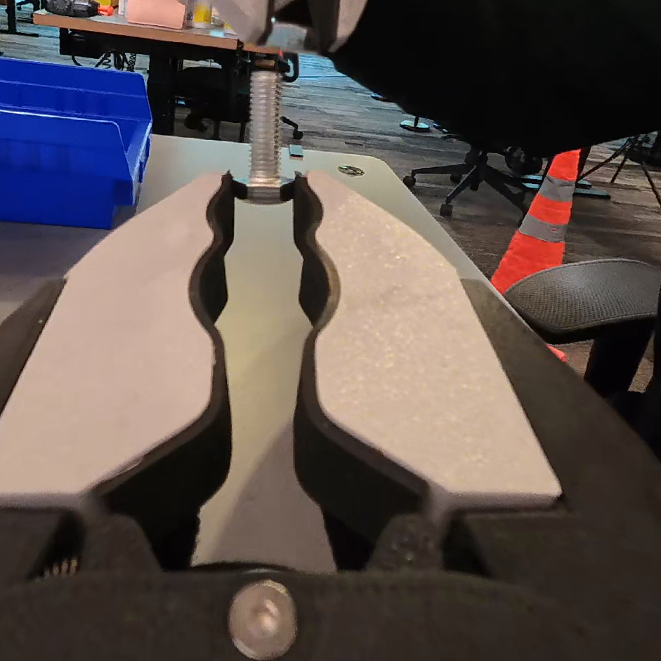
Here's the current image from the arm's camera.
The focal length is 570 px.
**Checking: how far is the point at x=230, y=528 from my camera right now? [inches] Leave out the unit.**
10.7

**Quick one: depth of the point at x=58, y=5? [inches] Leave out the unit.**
57.1

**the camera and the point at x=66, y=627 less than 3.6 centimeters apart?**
No.

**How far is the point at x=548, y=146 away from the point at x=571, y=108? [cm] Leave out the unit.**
4.4

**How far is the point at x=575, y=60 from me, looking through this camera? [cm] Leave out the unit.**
35.3

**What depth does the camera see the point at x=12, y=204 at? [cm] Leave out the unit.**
44.1

